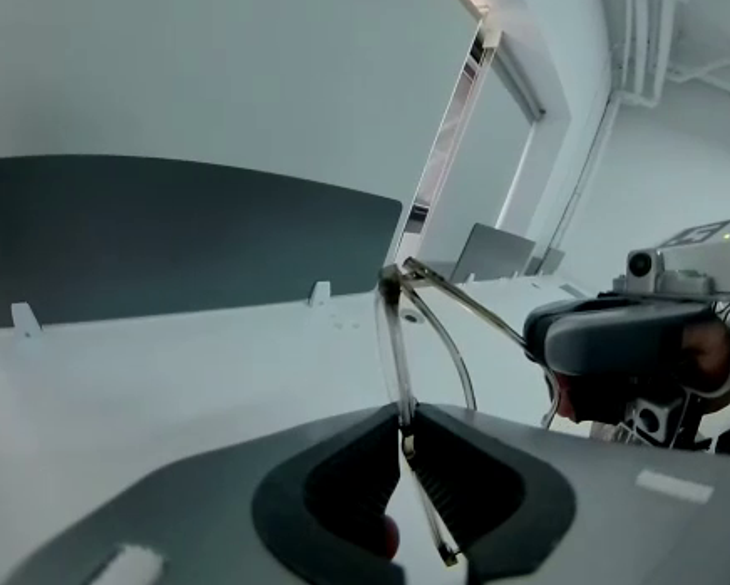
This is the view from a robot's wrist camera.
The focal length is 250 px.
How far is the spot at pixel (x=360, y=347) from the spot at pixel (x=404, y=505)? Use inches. 11.1 inches.
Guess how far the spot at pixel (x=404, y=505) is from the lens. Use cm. 23.7 centimetres.
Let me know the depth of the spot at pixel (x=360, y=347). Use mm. 479 millimetres.
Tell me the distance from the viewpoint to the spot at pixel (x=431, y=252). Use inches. 46.4 inches.
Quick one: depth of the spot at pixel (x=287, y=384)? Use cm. 36.2 centimetres.
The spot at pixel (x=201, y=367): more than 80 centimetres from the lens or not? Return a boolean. False
